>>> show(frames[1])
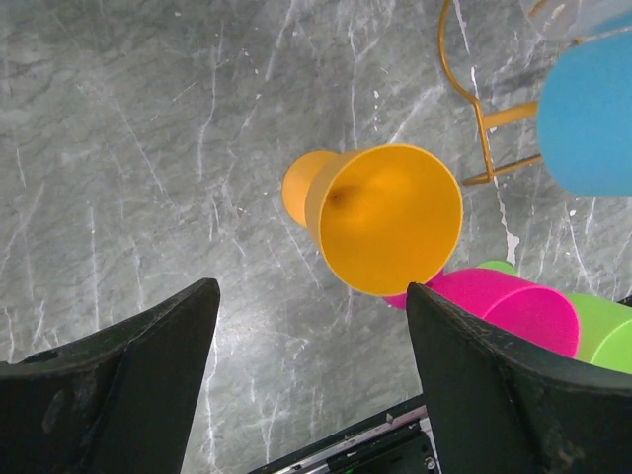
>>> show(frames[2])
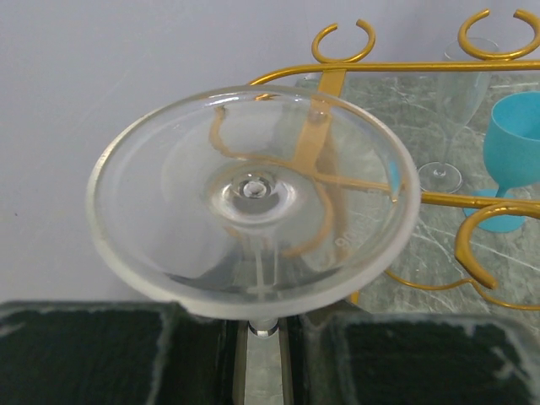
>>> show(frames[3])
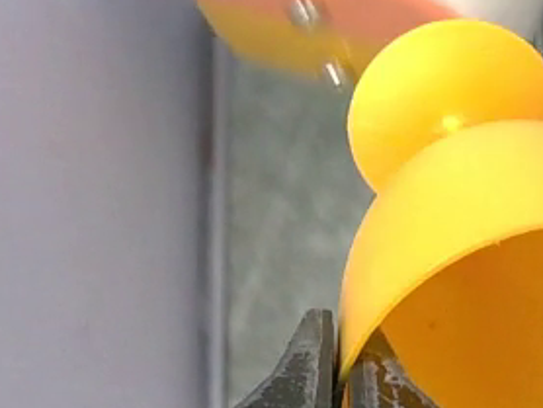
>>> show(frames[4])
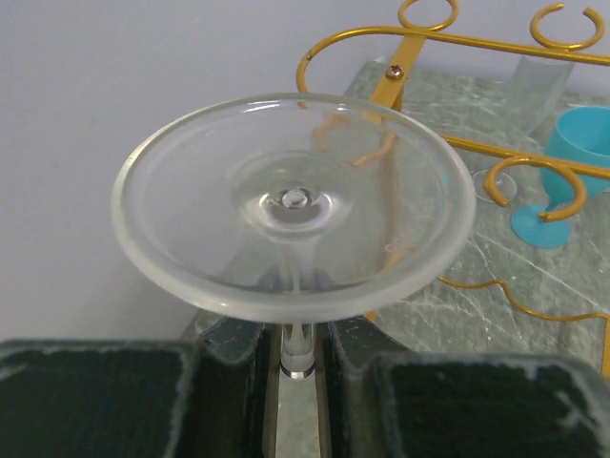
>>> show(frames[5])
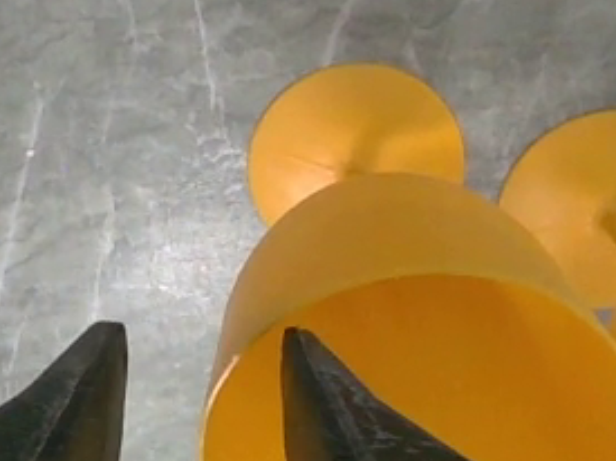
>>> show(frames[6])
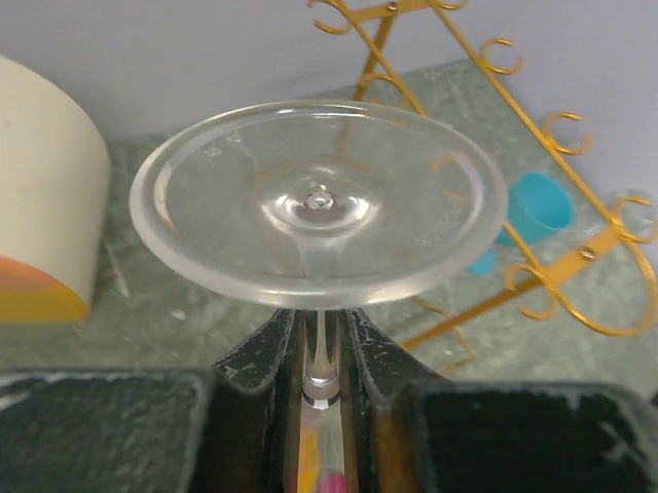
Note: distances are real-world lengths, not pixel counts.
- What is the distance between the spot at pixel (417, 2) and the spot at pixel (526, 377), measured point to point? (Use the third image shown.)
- About 28.6 cm apart.
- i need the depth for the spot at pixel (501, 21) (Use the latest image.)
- 79.1 cm or so.
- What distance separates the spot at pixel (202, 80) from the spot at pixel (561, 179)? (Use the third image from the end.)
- Looks like 40.2 cm.
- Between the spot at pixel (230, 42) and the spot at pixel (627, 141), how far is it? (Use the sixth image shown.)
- Around 72.4 cm, point to point.
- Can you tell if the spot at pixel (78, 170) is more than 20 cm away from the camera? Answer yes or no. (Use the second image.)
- yes
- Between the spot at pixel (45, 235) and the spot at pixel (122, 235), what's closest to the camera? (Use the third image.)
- Should be the spot at pixel (45, 235).
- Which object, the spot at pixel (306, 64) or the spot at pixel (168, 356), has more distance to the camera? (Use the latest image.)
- The farther one is the spot at pixel (306, 64).
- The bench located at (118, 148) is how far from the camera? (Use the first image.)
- Approximately 32.1 cm.
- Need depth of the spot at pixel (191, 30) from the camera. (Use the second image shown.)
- 37.8 cm.
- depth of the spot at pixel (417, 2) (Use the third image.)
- The camera is 41.9 cm from the spot at pixel (417, 2).
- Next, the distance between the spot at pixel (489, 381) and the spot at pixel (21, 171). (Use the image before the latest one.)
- Somewhere around 19.4 cm.
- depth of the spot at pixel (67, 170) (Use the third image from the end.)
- Roughly 26.6 cm from the viewpoint.
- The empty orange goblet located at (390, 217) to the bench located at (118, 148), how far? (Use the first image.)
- That's roughly 23.0 cm.
